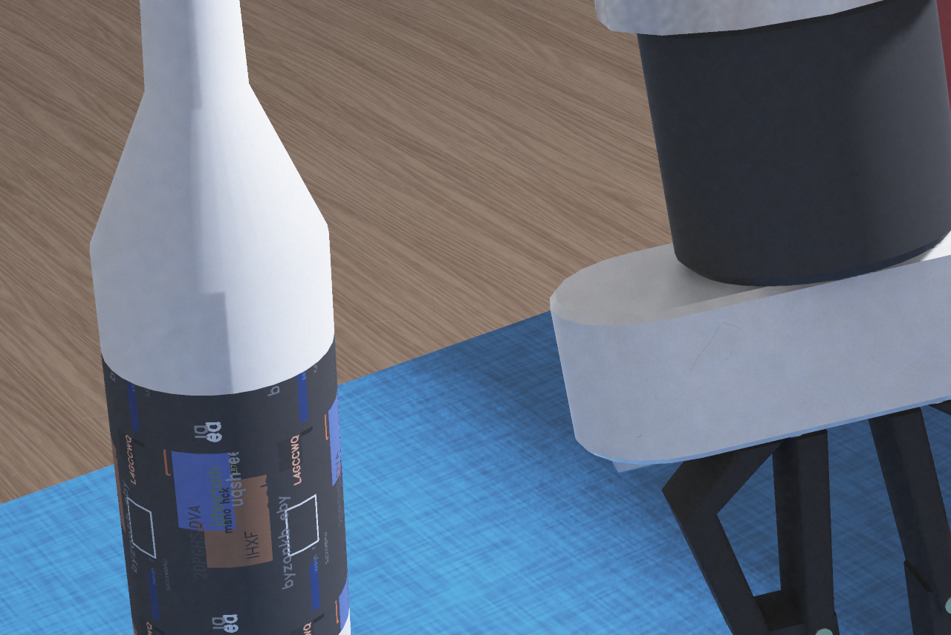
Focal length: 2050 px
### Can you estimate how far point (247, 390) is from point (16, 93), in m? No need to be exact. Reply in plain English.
I get 2.5 m.

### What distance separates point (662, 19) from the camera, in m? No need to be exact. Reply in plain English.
0.4 m or so.

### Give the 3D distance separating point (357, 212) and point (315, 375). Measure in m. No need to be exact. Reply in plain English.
Approximately 2.0 m.

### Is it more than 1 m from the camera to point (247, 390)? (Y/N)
N.

